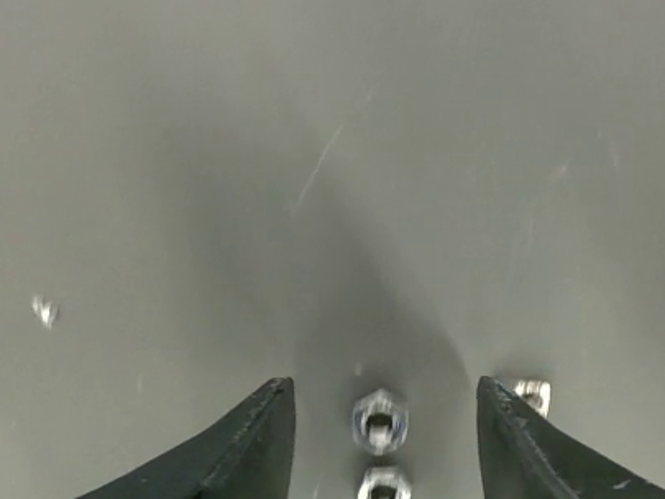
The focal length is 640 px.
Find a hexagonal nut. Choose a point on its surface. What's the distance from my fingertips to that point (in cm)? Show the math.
Where the fingertips would meet: at (383, 394), depth ≈ 14.9 cm
Hexagonal nut: at (380, 412), depth ≈ 16.1 cm
Forward = object depth − fingertip depth = 16.1 − 14.9 = 1.2 cm
Right of the fingertips ≈ -0.1 cm
Down from the fingertips ≈ 0.6 cm
Straight-line distance = √(forward² + right² + down²) = √(1.2² + (-0.1)² + 0.6²) = 1.3 cm
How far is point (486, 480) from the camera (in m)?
0.132
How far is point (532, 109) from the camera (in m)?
0.148
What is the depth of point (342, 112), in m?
0.147
